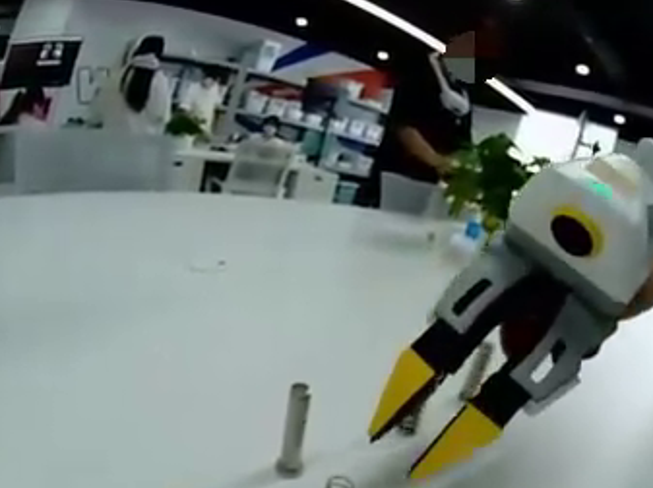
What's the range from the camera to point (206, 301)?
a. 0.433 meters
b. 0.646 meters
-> a
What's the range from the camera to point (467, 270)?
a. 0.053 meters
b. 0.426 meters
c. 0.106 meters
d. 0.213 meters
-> d
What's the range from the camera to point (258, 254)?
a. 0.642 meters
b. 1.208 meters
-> a
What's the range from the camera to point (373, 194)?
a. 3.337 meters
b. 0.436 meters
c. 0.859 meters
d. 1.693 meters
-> d
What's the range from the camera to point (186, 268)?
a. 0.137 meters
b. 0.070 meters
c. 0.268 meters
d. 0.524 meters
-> d
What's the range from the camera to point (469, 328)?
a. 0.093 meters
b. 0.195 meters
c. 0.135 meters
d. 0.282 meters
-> b
